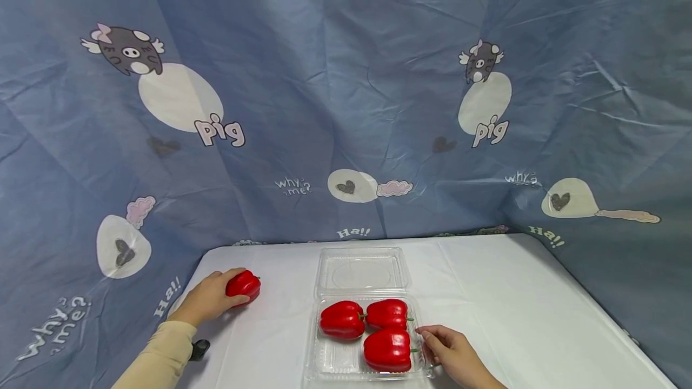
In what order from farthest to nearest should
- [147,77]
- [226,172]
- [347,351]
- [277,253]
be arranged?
[277,253] > [226,172] > [347,351] > [147,77]

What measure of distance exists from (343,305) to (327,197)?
10.96 inches

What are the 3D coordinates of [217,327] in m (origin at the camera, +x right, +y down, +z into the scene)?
(-0.297, 0.327, 0.569)

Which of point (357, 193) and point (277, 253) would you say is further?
point (277, 253)

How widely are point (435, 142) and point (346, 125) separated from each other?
0.218 metres

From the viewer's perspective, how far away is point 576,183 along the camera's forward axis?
1.879 feet

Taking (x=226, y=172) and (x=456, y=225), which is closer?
(x=226, y=172)

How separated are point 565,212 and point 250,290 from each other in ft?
2.488

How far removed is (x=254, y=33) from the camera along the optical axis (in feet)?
1.251

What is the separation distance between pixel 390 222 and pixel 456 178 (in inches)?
8.78

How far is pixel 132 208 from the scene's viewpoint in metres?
0.515

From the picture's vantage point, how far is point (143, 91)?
0.456 metres

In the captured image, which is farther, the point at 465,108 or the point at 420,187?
the point at 420,187

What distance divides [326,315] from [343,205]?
0.286 metres

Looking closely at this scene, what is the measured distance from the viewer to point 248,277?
60.2cm

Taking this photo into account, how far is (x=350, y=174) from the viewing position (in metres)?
0.602

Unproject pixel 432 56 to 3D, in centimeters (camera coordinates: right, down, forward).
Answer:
(14.0, -26.8, 45.2)

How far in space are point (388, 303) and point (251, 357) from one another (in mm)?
298

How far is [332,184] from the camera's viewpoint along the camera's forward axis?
626mm

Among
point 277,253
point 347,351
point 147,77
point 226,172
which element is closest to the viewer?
point 147,77

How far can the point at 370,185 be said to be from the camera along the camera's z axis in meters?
0.605

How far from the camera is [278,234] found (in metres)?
0.761

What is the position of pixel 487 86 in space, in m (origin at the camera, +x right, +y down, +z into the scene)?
(0.271, -0.243, 0.521)
